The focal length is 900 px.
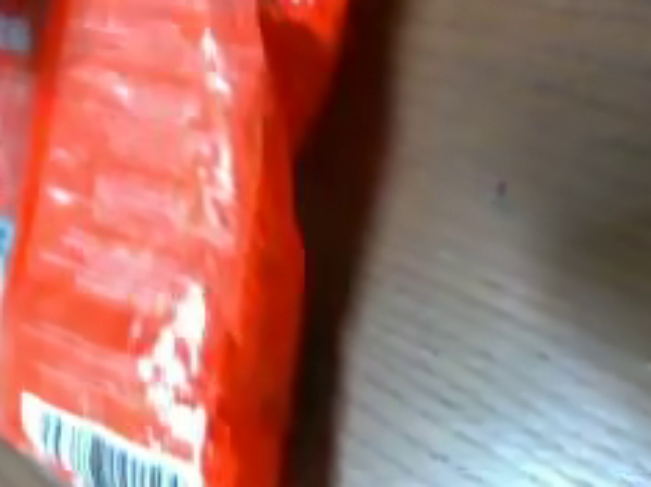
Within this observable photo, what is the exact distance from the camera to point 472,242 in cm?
15.6

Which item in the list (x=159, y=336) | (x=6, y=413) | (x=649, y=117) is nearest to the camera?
(x=649, y=117)

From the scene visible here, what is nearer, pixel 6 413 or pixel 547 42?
pixel 547 42

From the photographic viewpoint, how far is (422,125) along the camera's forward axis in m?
0.162

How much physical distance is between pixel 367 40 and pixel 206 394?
0.071 metres

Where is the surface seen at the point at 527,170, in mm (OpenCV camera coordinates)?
(33, -12, 151)

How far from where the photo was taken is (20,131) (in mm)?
183

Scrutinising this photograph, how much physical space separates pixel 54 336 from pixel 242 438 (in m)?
0.046

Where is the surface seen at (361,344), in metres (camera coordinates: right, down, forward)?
(0.006, 0.019, 0.167)

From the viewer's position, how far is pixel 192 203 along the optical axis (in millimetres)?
158

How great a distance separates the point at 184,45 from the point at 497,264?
0.067 meters

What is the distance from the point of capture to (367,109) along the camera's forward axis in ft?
0.551

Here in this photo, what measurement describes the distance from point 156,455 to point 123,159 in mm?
55

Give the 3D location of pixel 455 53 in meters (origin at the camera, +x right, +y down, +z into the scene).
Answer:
(0.022, -0.033, 0.159)

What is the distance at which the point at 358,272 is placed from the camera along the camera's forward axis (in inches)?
6.60

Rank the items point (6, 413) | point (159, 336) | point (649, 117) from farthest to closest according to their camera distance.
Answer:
point (6, 413) > point (159, 336) > point (649, 117)

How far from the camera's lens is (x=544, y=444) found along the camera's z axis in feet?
0.485

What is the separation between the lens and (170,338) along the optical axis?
0.525 feet

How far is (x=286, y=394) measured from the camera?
16.2 centimetres

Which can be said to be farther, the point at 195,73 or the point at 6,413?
the point at 6,413

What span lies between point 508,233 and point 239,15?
59 mm

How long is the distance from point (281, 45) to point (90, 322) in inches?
2.51

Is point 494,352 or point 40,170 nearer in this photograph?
point 494,352
